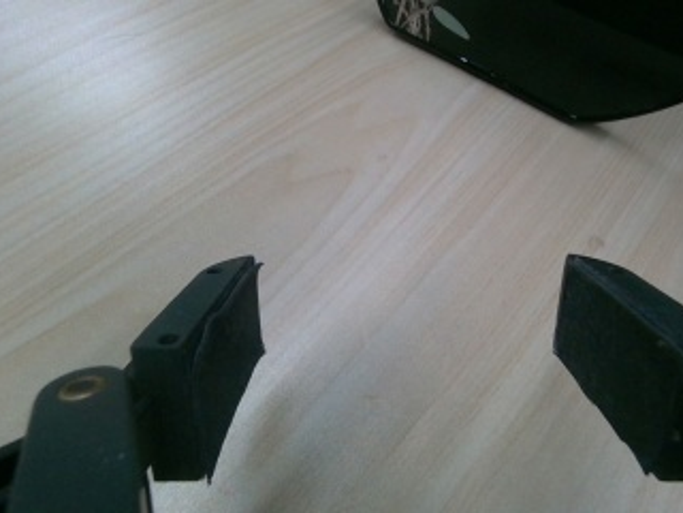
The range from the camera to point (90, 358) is 13 cm.
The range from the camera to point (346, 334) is 14 cm.
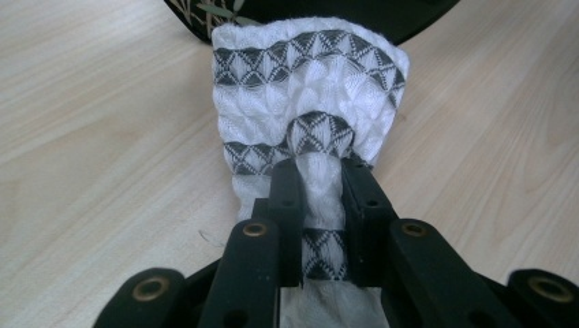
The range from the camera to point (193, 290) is 6 cm.
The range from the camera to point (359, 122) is 10 cm.
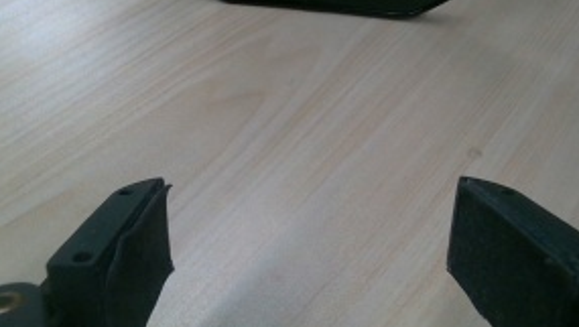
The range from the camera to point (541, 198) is 18 cm.
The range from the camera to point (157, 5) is 23 cm.
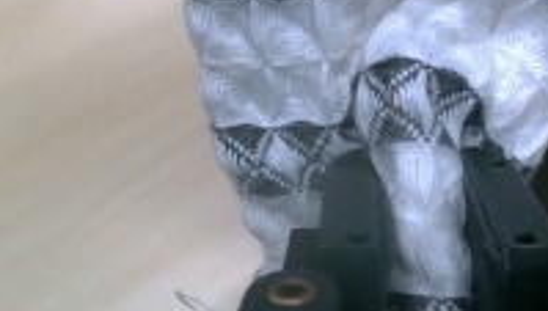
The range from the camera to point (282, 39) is 10 cm.
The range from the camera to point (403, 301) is 8 cm.
